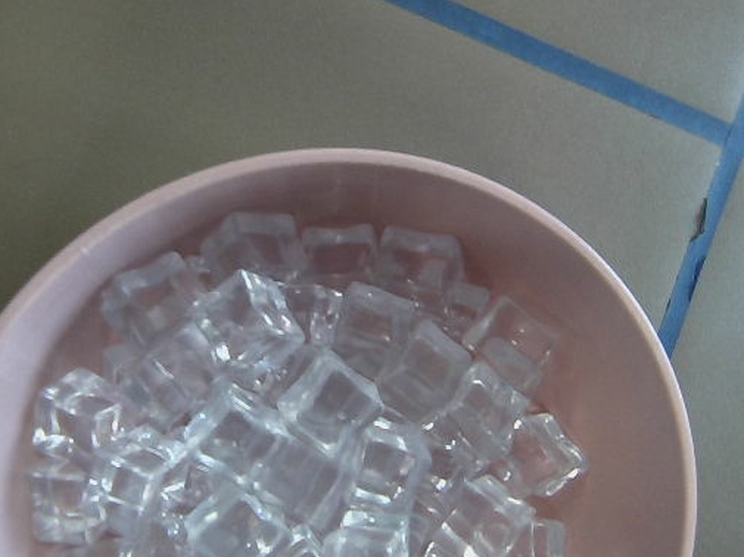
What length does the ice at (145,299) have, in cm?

I'd say 2.9 cm.

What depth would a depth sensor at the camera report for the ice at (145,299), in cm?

20.5 cm from the camera.

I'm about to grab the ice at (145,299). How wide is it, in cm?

My estimate is 2.0 cm.

